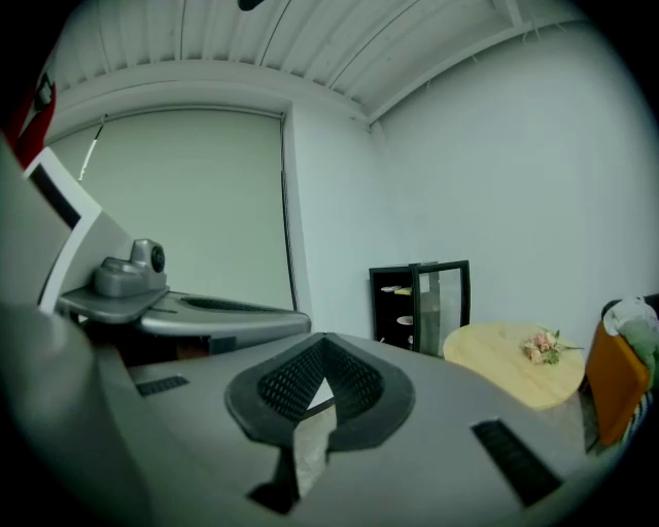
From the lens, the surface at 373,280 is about 1.116 meters away.
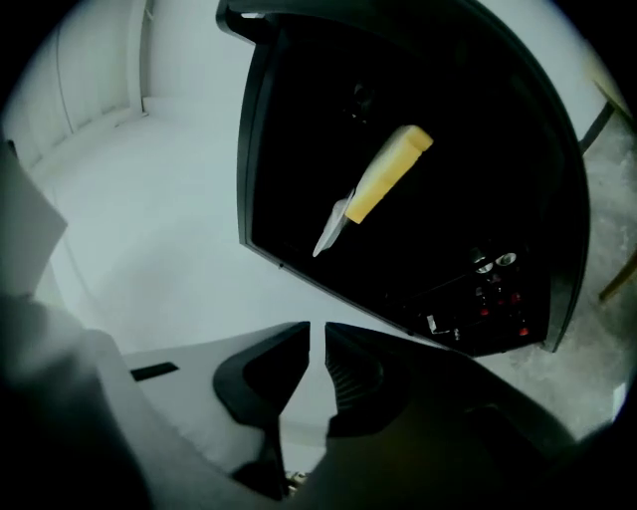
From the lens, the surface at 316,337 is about 0.381 meters away.
